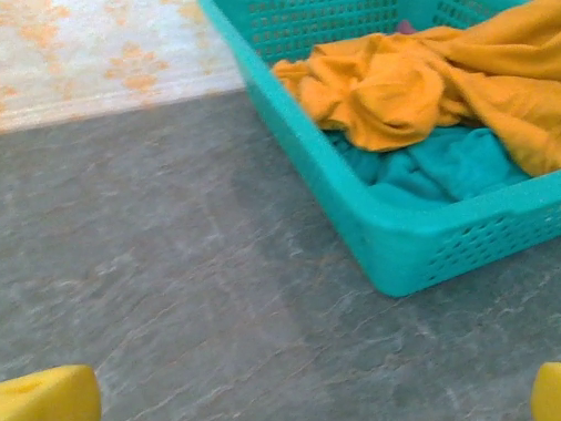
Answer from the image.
Prompt: Is the spot at pixel (381,11) further back in the scene than the spot at pixel (128,263)?
Response: Yes.

Prompt: between the spot at pixel (132,64) and the spot at pixel (282,129) which is further from camera
Response: The spot at pixel (132,64).

Prompt: Is the spot at pixel (256,404) in excess of 60 centimetres from the lens?
Response: No.

Prompt: Need depth of the spot at pixel (510,362) from the camera. I need it in cm.
Response: About 23.3 centimetres.

Prompt: Need depth of the spot at pixel (244,100) from the camera. I need it in cm.
Response: About 46.8 centimetres.

